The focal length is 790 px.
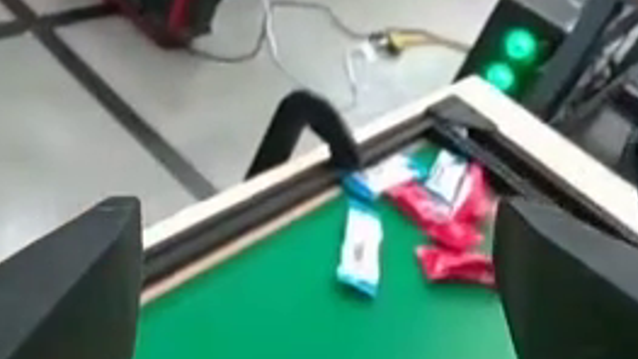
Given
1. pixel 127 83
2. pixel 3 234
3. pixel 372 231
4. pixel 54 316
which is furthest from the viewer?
pixel 127 83

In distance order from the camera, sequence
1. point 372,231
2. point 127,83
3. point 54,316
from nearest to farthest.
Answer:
point 54,316 < point 372,231 < point 127,83

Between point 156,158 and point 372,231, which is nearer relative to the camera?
point 372,231

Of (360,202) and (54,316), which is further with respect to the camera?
(360,202)

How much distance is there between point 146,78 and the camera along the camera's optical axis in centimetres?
221.6

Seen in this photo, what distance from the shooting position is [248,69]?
96.27 inches

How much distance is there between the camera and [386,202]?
2.320 feet

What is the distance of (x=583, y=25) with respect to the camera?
1.856 meters

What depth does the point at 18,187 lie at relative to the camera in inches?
68.20

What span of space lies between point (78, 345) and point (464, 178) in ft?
2.283

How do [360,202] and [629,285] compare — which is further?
[360,202]

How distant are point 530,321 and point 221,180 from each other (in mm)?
1936

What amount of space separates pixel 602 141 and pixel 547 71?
69.4 cm

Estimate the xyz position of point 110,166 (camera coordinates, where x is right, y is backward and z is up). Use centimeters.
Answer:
(-51.4, -189.9, 3.4)

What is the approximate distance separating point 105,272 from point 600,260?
0.176 ft

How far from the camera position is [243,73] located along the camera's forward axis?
2.415m

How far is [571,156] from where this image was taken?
0.879 metres

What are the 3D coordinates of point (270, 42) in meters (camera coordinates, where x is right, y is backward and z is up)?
(-0.168, -2.611, 0.463)

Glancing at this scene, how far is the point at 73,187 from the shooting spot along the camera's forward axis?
1.798 m

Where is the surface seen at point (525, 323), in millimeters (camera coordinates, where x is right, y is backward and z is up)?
(25, -101, -17)

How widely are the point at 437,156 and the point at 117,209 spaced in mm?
697

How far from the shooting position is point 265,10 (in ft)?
9.101

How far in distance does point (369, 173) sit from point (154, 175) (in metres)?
1.293
